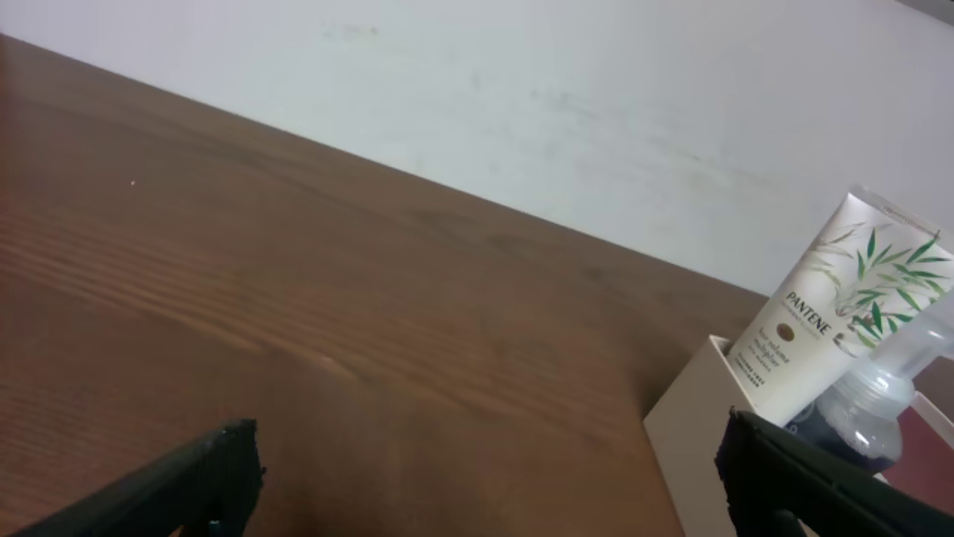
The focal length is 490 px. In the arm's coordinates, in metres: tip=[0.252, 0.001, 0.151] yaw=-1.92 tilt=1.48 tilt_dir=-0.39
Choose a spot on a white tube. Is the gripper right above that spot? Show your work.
White tube: pixel (872, 273)
Going straight down, the gripper lands: below the picture
Offset right in the picture: about 0.210 m
Offset up in the picture: about 0.147 m
Picture right, in the arm's axes = (cos(yaw), sin(yaw)) = (cos(-1.92), sin(-1.92)) = (-0.342, -0.940)
Picture up, in the arm's axes = (-sin(yaw), cos(yaw)) = (0.940, -0.342)
Move = offset right * picture right + offset up * picture up = 0.210 * (-0.342, -0.940) + 0.147 * (0.940, -0.342) = (0.066, -0.248) m
New position = tip + move = (0.252, 0.001) + (0.066, -0.248) = (0.318, -0.247) m
Distance to move = sqrt(0.066^2 + (-0.248)^2) = 0.257 m
Lined up (within 0.02 m)? 0.257 >= 0.02, so no
